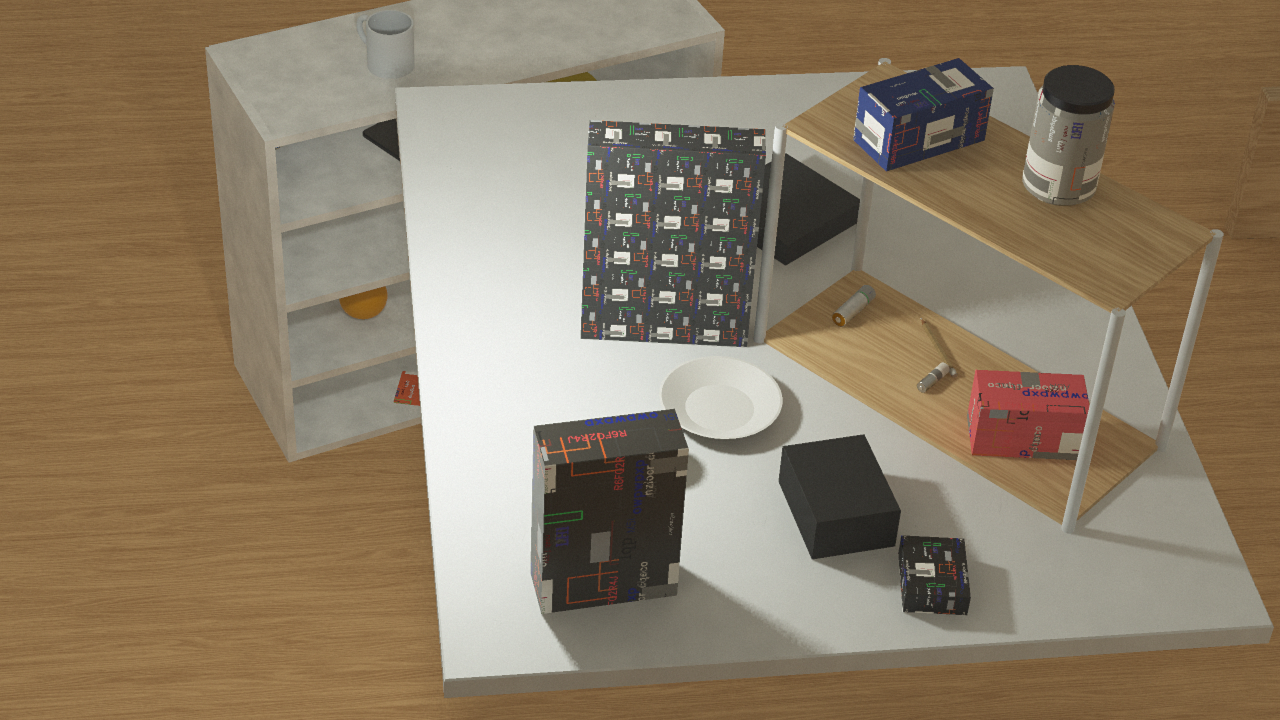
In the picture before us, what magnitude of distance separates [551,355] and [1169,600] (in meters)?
0.79

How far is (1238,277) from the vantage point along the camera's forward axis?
4522mm

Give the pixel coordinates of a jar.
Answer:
(1069,135)

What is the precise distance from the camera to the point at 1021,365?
2.84m

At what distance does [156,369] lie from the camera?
164.54 inches

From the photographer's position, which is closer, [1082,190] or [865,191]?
[1082,190]

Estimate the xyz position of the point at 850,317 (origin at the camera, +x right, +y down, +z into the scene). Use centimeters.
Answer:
(26.0, -5.2, 287.1)

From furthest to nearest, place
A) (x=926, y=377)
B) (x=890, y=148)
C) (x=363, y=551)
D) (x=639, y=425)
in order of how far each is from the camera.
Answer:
(x=363, y=551) > (x=926, y=377) > (x=890, y=148) > (x=639, y=425)

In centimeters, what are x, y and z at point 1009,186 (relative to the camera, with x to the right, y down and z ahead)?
(41.0, -19.3, 258.3)

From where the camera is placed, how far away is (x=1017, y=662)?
147.33 inches

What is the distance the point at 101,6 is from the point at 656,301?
2.64 meters

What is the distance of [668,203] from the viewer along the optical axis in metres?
2.71

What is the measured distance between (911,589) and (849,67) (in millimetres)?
2653

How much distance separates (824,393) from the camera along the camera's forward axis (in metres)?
2.79

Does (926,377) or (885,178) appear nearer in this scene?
(885,178)

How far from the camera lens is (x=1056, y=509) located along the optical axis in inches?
104.31

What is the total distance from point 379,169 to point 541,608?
1467 millimetres

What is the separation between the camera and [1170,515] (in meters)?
2.66
